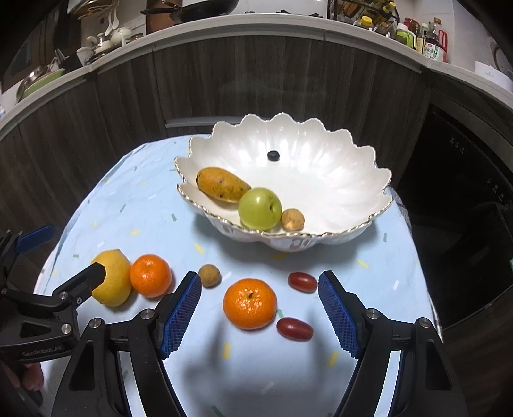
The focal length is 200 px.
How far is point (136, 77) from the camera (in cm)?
50.2
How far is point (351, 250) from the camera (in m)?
0.217
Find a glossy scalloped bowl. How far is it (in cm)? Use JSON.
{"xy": [323, 175], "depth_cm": 30.7}
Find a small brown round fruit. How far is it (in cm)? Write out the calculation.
Position in the image: (292, 219)
Endpoints: (281, 219), (304, 219)
Span in the image = 304 - 281 = 23 px
Real span ~ 2.7 cm
Depth = focal length * real span / span in the image = 200 * 2.7 / 23 = 23.5 cm
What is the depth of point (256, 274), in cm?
20.2
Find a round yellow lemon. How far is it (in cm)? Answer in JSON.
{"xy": [113, 293], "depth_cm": 14.2}
